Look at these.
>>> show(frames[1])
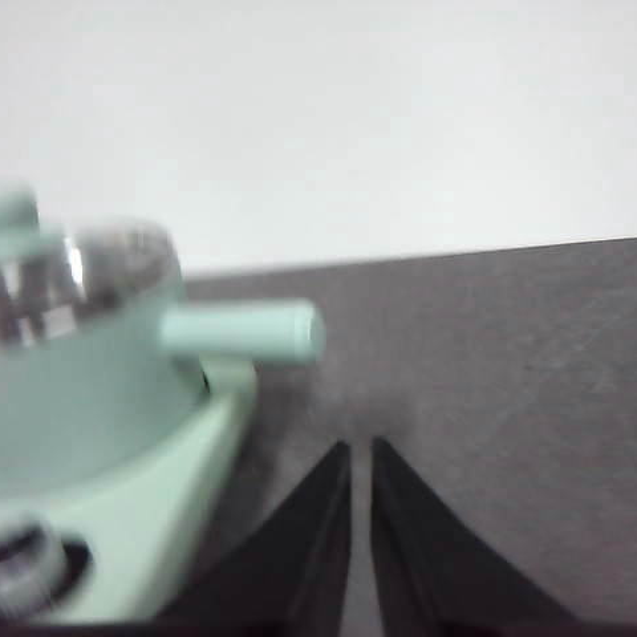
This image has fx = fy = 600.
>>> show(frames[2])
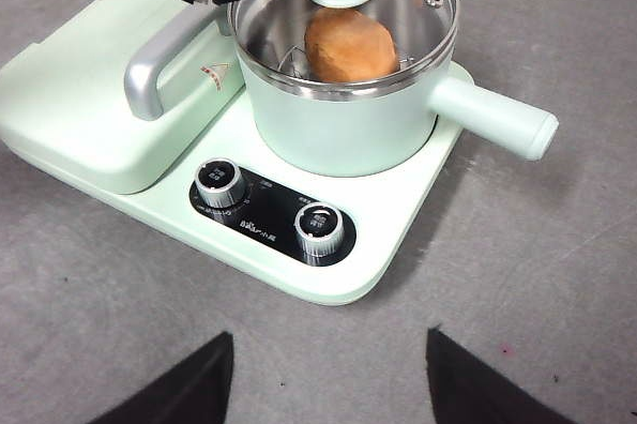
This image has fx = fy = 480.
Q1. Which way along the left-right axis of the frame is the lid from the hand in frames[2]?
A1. right

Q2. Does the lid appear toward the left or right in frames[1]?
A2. left

